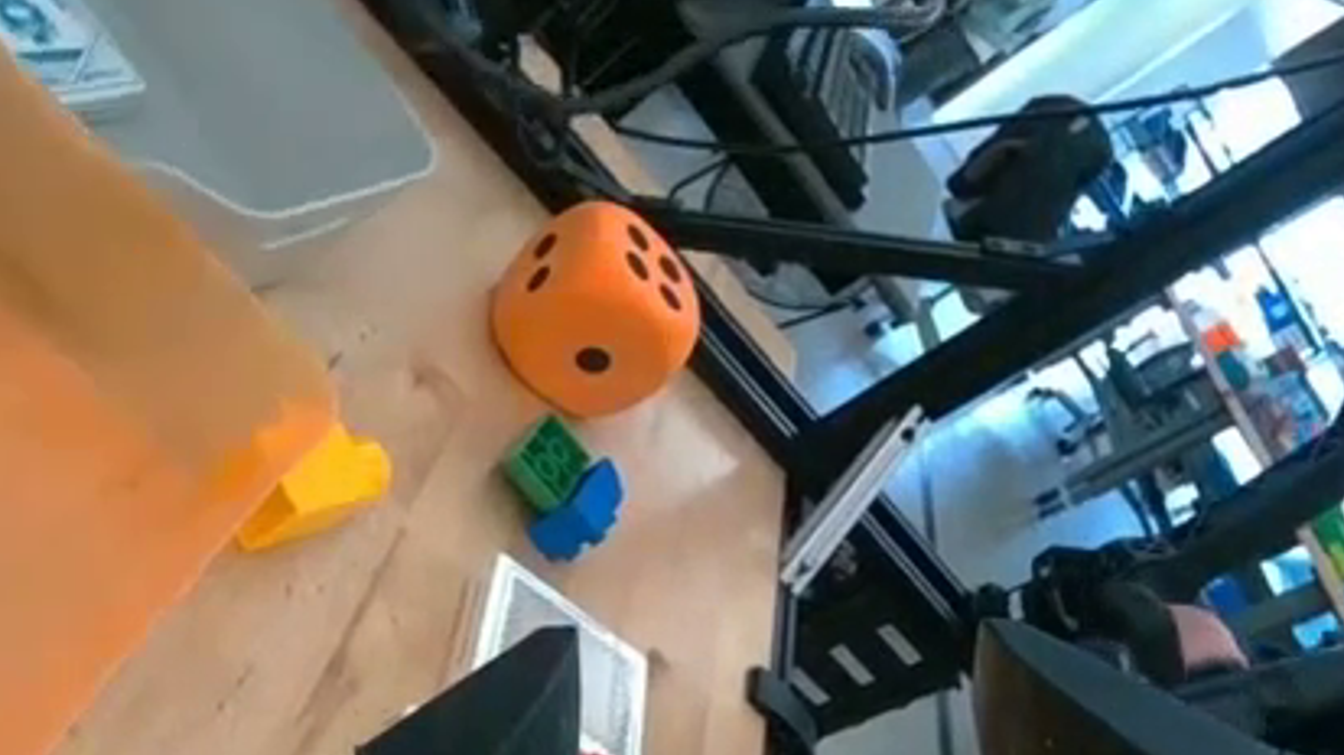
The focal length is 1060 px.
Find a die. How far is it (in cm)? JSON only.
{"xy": [597, 314], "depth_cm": 51.2}
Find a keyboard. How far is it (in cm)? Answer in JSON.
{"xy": [821, 66], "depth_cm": 101.9}
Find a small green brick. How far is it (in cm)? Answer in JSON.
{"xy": [548, 460], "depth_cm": 48.6}
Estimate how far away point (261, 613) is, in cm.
34.7
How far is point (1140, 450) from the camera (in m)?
4.572
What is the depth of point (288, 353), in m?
0.322
